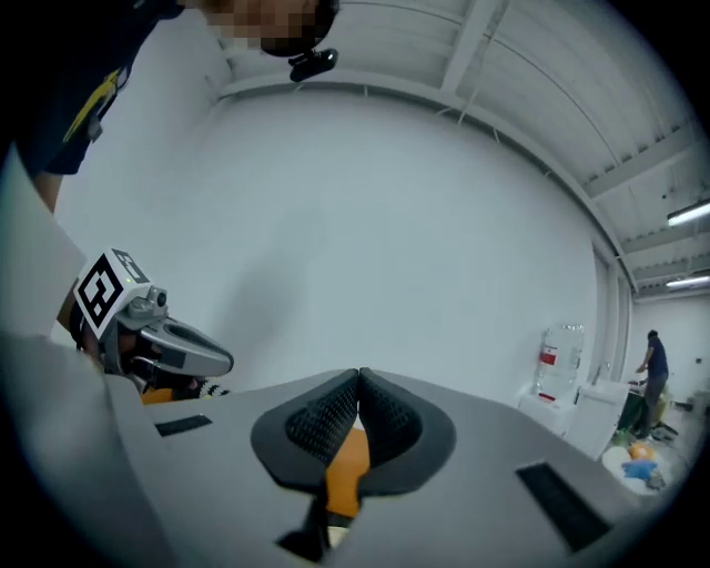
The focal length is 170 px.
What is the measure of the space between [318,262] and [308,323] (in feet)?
0.930

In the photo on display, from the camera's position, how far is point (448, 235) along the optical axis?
84.6cm

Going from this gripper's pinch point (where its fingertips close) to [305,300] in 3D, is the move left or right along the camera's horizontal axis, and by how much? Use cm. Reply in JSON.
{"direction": "left", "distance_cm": 22.5}

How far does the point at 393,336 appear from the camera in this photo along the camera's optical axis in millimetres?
737

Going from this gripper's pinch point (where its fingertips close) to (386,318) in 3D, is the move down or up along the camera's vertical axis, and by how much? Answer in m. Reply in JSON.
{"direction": "down", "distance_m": 0.121}

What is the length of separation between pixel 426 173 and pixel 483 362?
1170mm

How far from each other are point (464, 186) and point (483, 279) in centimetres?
62.1

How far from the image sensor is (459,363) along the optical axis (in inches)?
28.82

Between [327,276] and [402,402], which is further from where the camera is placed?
[327,276]

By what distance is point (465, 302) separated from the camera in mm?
792

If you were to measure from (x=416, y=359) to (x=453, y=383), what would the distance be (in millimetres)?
261

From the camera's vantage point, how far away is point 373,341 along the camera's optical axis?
28.55 inches

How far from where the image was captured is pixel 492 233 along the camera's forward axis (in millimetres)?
869

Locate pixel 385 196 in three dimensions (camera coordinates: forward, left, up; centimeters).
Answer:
(85.6, -15.7, 46.7)

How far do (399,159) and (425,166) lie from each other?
6.83 inches

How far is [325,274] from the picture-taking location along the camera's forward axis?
2.488ft

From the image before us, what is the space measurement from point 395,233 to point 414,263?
0.181 m

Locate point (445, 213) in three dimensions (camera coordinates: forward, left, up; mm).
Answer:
(867, -515, 395)

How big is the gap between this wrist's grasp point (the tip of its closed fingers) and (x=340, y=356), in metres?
0.657

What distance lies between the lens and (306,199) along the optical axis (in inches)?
32.24

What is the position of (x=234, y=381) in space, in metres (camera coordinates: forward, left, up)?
(0.606, 0.574, -0.469)

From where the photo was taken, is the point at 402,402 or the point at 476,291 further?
the point at 476,291

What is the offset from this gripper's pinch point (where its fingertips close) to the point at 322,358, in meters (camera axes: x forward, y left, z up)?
(0.579, 0.147, -0.289)

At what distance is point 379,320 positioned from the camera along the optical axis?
745mm
